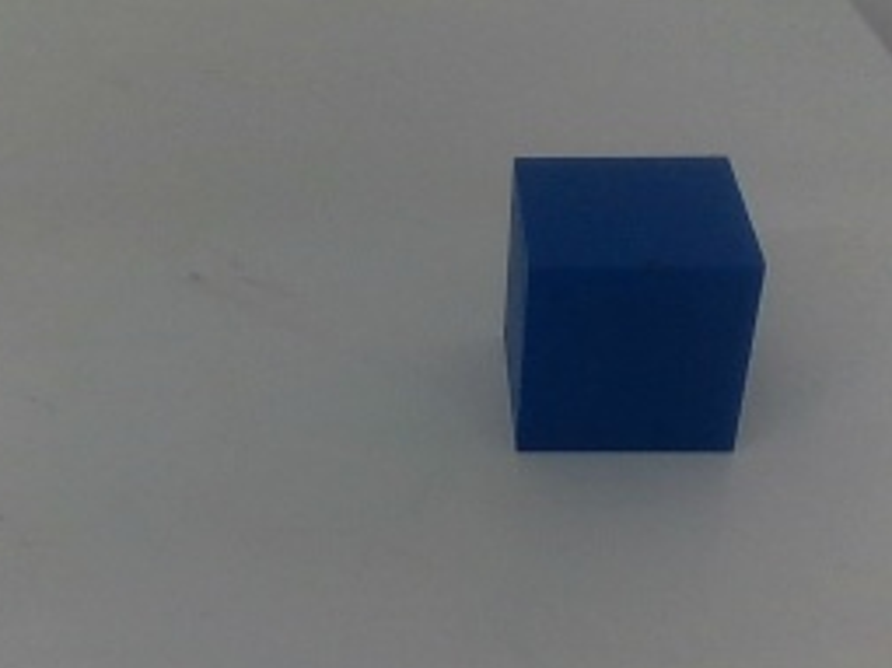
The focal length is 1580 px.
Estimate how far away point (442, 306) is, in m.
0.422
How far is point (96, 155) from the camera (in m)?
0.492
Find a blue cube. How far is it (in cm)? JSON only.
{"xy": [638, 267], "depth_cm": 34.1}
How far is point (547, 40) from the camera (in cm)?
55.6
